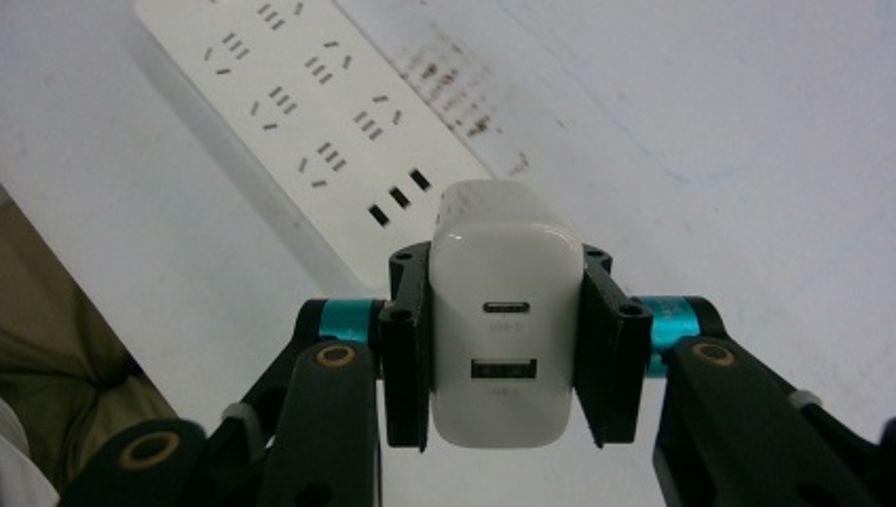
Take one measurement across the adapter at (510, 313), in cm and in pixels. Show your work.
Physical span ≈ 2.8 cm
Opposite edges: (434, 313), (575, 313)
Span in the image = 575 - 434 = 141 px
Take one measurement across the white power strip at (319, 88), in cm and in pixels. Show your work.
Physical span ≈ 8.5 cm
Opposite edges: (252, 150), (369, 44)
Span in the image = √((369 - 252)² + (150 - 44)²) = 158 px
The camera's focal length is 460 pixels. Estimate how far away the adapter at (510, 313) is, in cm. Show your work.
Depth = focal length × physical span / span in the image = 460 × 2.8 / 141 = 9.1 cm
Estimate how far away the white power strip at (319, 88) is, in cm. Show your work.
Depth = focal length × physical span / span in the image = 460 × 8.5 / 158 = 24.7 cm
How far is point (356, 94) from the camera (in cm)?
24.5
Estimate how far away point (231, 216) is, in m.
0.270
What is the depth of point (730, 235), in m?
0.257
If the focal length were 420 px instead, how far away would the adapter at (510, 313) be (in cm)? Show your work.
Depth = focal length × physical span / span in the image = 420 × 2.8 / 141 = 8.3 cm
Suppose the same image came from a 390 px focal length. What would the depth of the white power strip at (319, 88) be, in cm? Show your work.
Depth = focal length × physical span / span in the image = 390 × 8.5 / 158 = 21.0 cm
